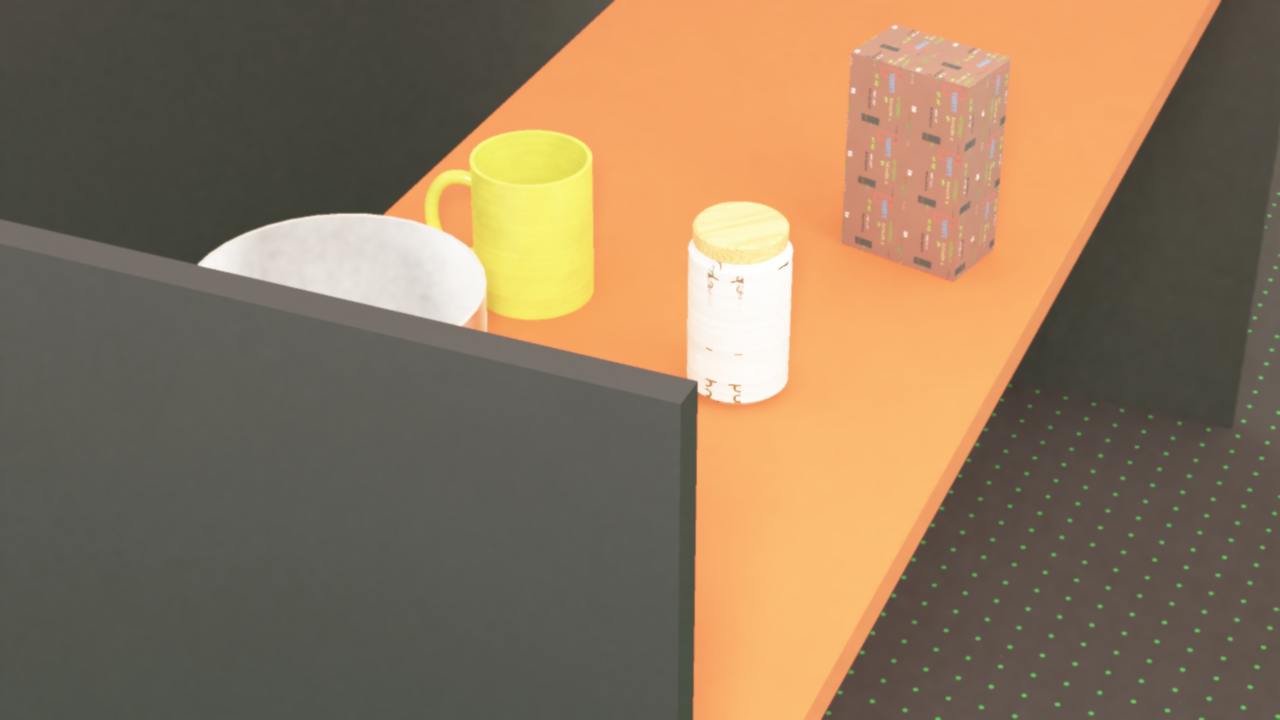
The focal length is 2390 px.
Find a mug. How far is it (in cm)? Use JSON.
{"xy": [529, 221], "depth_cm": 172.2}
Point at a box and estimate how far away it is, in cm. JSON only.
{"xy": [924, 151], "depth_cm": 177.2}
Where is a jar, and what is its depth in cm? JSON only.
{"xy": [739, 302], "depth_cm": 161.7}
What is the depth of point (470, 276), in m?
1.625
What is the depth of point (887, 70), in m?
1.760
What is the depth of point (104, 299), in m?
1.139
